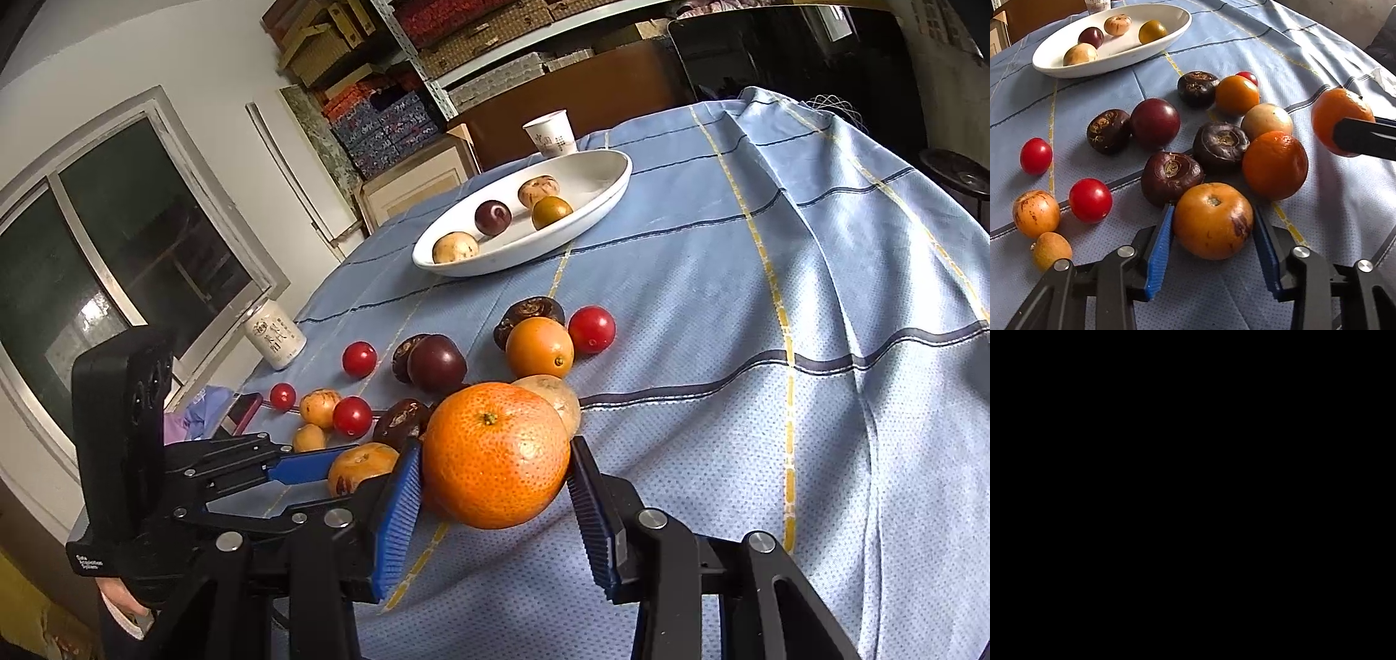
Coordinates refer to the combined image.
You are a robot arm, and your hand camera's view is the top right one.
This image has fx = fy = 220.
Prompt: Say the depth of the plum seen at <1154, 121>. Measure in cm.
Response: Roughly 15.6 centimeters.

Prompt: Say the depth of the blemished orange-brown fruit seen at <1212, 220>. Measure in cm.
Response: Roughly 10.3 centimeters.

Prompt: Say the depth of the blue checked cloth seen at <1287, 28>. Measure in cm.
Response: Roughly 32.8 centimeters.

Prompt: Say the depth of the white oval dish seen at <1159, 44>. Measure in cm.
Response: Roughly 22.4 centimeters.

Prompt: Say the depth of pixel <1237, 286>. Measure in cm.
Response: Roughly 11.0 centimeters.

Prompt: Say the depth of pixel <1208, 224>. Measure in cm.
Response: Roughly 10.2 centimeters.

